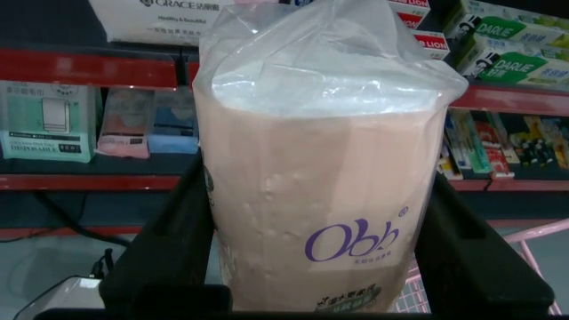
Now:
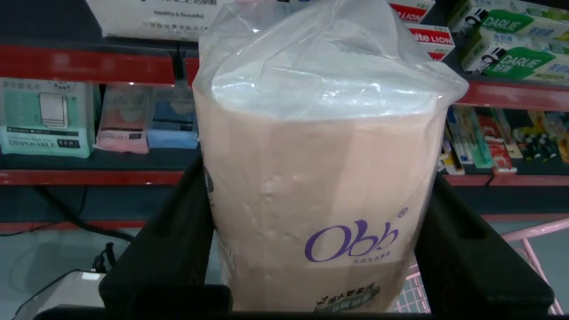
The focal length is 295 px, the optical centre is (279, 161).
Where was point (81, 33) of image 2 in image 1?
[86, 37]
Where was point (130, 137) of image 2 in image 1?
[131, 142]
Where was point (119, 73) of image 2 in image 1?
[121, 77]
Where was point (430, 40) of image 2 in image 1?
[426, 45]
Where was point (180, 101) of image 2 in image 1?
[181, 107]
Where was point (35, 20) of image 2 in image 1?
[42, 25]
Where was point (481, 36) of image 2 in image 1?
[475, 42]
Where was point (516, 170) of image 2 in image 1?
[513, 175]
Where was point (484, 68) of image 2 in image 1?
[479, 72]
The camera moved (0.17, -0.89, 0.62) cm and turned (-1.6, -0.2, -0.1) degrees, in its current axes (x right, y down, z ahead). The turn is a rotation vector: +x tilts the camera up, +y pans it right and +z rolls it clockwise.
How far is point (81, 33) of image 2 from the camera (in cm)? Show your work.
In image 1: (86, 37)
Lens distortion: small
With the camera's turn undone = (86, 37) rotated by (1.6, 0.2, 0.1) degrees = (85, 27)
Parallax in y = 27 − 33 = -6 px, too small to triangulate
Depth by eye ≈ 34.6 cm
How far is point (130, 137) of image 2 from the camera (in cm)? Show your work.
In image 1: (131, 142)
Lens distortion: small
With the camera's turn undone = (131, 142) rotated by (1.6, 0.2, 0.1) degrees = (132, 133)
Parallax in y = 133 − 137 = -4 px, too small to triangulate
Depth by eye ≈ 71.9 cm
